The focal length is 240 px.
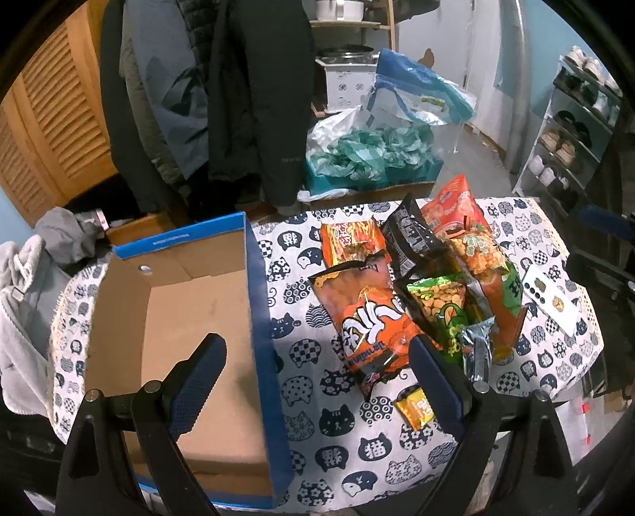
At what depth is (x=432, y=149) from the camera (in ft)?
1.532

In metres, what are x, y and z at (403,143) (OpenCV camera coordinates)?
(0.187, -0.266, 0.448)

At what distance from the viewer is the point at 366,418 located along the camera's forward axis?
23.6 cm

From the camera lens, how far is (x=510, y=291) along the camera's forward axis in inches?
8.25

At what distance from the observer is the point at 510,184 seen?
102.1 centimetres

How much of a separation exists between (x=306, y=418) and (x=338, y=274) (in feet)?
0.581

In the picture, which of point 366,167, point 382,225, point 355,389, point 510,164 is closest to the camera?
point 355,389

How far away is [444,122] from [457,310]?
15.78 inches

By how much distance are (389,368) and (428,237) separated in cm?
17.8

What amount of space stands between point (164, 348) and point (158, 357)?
0.019m

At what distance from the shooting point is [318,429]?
0.231 meters

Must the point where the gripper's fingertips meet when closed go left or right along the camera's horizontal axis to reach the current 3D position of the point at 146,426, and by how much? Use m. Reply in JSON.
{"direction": "left", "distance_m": 0.050}

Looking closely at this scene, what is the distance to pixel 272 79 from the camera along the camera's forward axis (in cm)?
33.6

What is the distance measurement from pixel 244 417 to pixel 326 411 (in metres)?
0.101

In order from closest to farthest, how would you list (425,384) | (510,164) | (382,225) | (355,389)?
1. (425,384)
2. (355,389)
3. (382,225)
4. (510,164)

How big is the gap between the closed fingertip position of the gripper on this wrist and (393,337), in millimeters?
139

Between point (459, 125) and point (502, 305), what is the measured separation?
1.274 ft

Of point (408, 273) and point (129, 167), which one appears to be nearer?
point (408, 273)

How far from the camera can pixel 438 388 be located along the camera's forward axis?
0.075 meters

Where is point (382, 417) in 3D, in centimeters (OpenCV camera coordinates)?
(7.7, 17.3, 23.5)

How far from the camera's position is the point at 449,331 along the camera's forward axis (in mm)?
229

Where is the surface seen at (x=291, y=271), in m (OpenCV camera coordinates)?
(-0.035, 0.006, 0.351)

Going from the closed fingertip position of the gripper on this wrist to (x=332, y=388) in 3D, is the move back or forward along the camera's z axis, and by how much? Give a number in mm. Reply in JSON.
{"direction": "forward", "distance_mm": 123}

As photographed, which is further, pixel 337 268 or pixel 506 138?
pixel 506 138

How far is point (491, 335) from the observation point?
23.1cm

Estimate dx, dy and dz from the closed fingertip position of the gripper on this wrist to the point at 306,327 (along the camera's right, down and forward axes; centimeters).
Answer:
(-1.2, 4.0, 16.9)

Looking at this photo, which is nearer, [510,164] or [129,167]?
[129,167]
